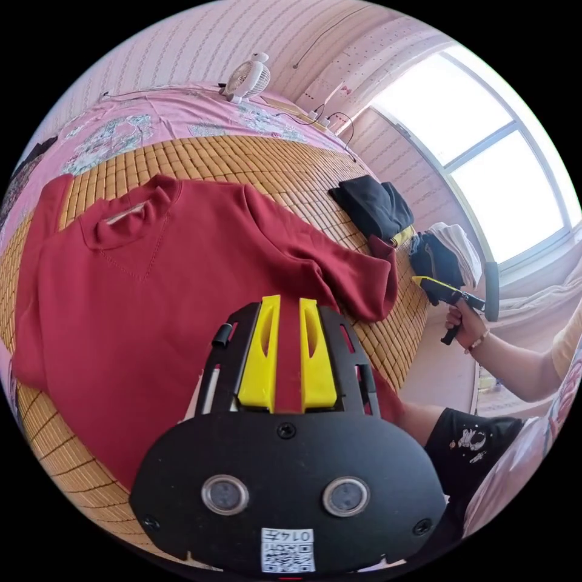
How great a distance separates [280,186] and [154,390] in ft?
1.409

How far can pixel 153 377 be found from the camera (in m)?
0.136

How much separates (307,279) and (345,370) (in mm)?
202

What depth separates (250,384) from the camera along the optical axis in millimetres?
65

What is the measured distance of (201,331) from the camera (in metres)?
0.180

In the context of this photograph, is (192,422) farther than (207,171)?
No

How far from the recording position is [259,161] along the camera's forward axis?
342 millimetres

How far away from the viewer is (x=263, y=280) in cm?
24.4

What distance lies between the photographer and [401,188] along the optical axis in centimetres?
107.5

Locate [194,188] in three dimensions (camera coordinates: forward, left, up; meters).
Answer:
(0.223, 0.165, 0.180)

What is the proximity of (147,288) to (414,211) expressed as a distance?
1661 mm

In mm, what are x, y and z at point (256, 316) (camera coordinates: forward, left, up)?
(101, 22, -11)

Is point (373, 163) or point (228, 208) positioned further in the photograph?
point (373, 163)

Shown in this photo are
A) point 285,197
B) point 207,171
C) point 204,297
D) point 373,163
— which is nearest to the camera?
point 204,297

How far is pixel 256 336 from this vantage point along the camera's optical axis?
8.9 centimetres

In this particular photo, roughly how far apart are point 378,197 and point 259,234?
1.323 ft

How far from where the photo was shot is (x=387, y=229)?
0.403 m

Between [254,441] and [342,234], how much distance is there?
423 millimetres

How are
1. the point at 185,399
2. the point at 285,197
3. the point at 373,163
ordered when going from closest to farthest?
the point at 185,399, the point at 285,197, the point at 373,163

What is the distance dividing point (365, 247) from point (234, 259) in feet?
1.130

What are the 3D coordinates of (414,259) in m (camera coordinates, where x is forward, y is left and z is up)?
(0.552, -0.468, 0.144)

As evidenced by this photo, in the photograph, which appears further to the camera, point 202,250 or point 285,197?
point 285,197

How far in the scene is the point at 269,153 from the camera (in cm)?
37.7
